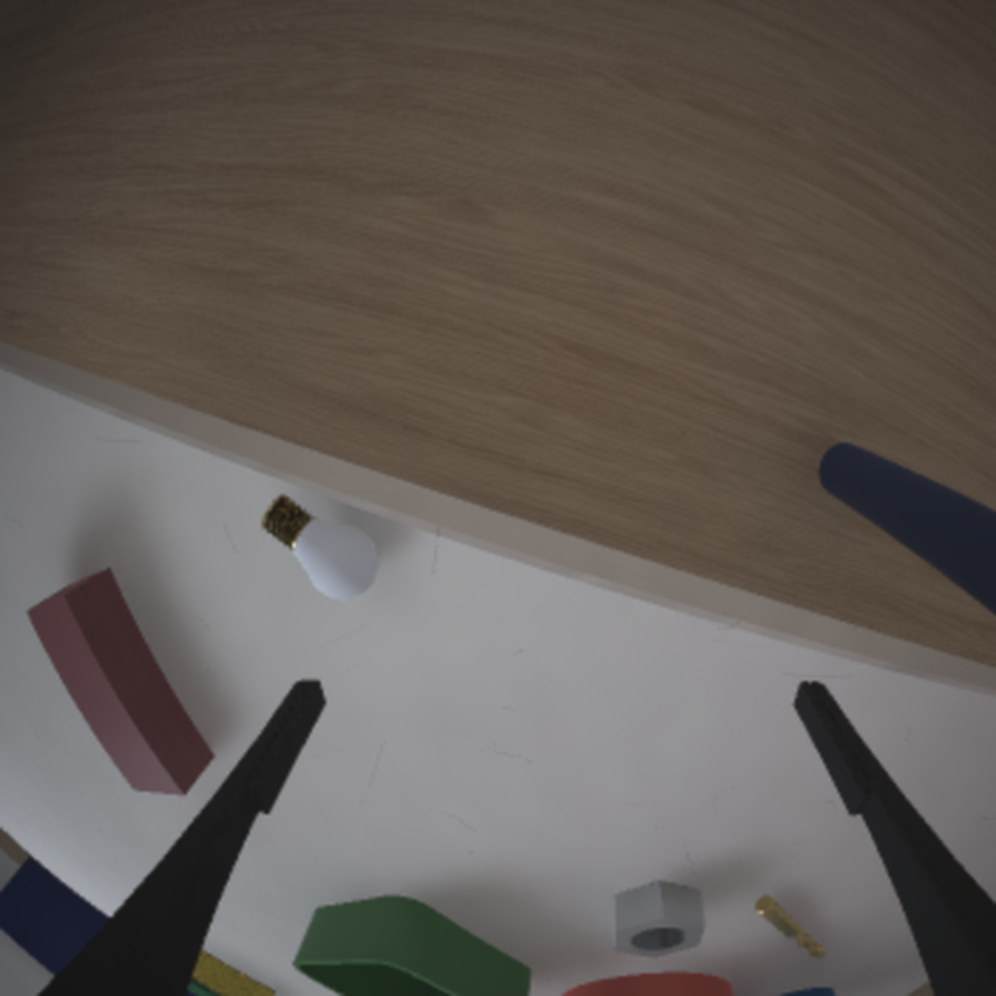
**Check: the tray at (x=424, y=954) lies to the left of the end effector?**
Yes

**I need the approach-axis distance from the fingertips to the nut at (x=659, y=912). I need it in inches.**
1.2 inches

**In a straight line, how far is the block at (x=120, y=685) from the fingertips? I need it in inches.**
7.1 inches

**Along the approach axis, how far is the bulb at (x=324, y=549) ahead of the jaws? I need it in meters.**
0.041 meters

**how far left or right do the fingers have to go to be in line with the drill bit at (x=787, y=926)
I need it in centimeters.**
Right 11.2 centimeters

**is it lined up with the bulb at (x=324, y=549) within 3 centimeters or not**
No

